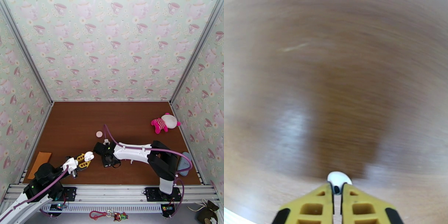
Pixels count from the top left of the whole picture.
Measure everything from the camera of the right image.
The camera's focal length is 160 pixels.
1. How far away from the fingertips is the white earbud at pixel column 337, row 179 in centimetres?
1 cm
